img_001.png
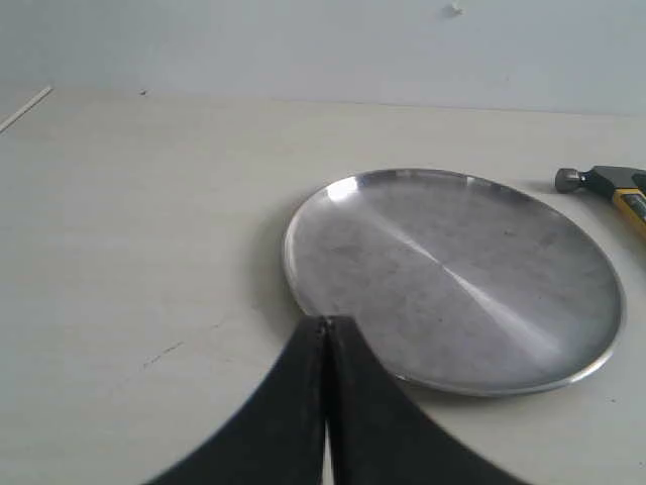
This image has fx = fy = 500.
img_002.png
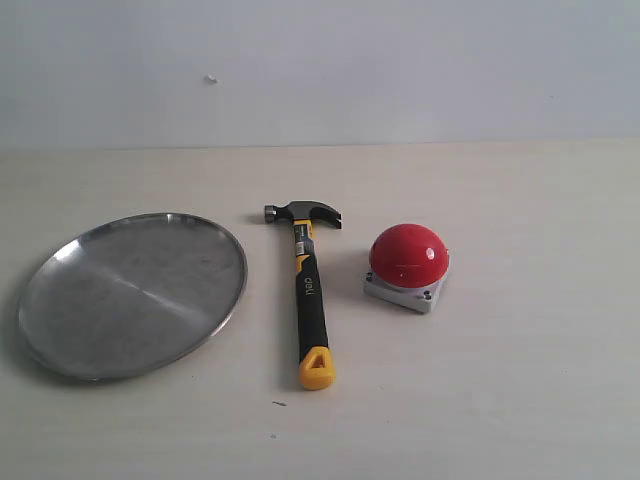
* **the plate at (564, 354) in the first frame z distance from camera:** 33.4 cm
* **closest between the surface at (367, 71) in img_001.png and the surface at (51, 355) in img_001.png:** The surface at (51, 355) in img_001.png
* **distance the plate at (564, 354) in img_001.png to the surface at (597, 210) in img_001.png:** 21.2 cm
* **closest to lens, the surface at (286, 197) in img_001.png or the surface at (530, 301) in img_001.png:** The surface at (530, 301) in img_001.png
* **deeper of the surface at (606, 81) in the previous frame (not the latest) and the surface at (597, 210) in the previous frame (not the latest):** The surface at (606, 81) in the previous frame (not the latest)
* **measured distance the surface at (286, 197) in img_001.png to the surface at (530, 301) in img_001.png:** 23.5 cm
